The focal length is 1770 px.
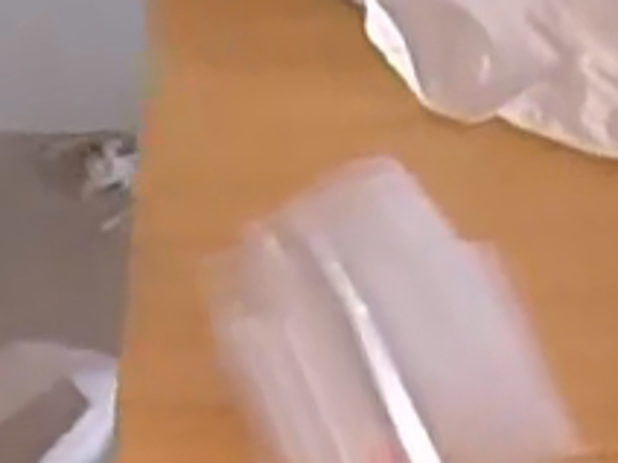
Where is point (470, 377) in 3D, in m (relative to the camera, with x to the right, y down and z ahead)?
(0.047, 0.043, 0.520)

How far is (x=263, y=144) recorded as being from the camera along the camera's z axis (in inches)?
22.12

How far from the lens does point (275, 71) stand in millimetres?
578

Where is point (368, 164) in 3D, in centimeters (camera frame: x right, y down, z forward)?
(1.9, -2.1, 56.0)

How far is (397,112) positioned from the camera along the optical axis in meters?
0.57

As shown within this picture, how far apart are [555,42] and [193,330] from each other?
15.6 centimetres

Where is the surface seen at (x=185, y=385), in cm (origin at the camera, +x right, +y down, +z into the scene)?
(-3.6, 4.5, 52.5)

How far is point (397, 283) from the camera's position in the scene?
1.762 ft

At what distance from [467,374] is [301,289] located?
0.184ft

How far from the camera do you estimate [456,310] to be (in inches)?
20.99

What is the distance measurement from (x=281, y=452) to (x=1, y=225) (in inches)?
32.83

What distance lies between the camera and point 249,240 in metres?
0.54

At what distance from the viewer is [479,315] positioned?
20.96 inches

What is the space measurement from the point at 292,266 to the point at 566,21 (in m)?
0.13

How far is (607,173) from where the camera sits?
563mm

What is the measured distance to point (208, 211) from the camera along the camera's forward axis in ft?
1.80
